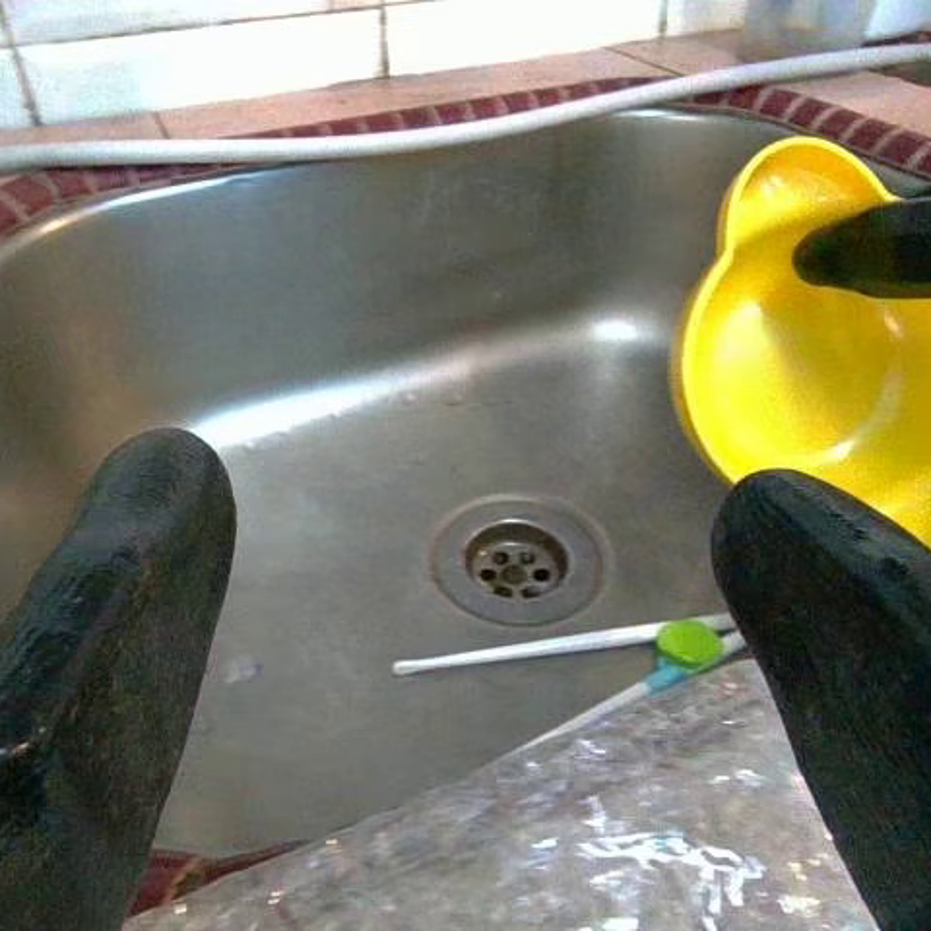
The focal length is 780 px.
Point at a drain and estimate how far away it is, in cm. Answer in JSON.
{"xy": [516, 561], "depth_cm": 38.2}
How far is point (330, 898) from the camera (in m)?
0.098
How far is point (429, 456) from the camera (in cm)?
42.7
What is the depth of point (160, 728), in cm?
7.5
